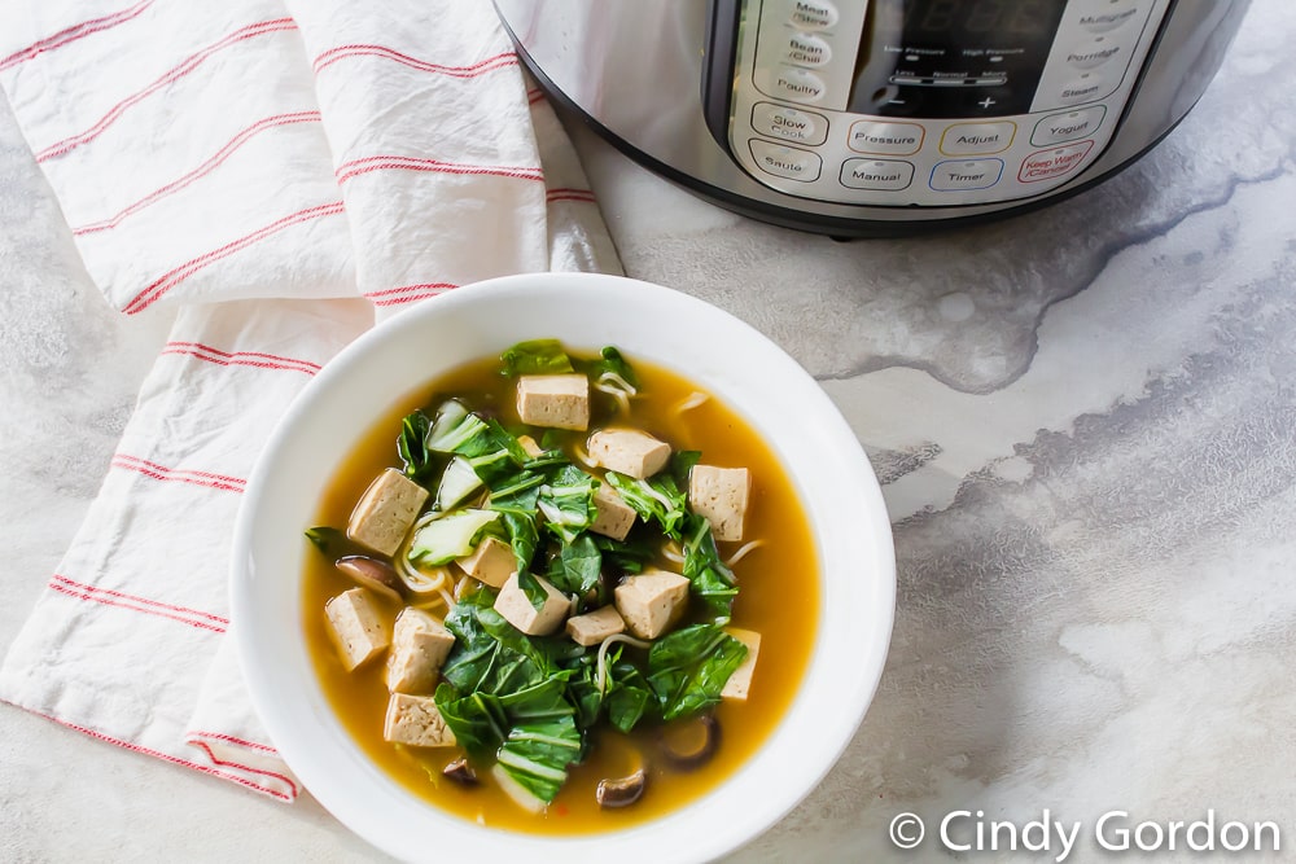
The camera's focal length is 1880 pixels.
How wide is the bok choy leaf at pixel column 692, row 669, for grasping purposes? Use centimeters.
Just about 3 cm.

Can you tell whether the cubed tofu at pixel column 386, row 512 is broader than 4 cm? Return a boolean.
False

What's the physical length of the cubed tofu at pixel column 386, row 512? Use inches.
My estimate is 1 in.

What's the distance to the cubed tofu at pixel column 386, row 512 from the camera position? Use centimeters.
Estimated at 59 cm.

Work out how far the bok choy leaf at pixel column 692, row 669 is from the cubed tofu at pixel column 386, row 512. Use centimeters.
~11 cm

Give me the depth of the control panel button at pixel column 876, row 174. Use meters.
I'd estimate 0.60 m.

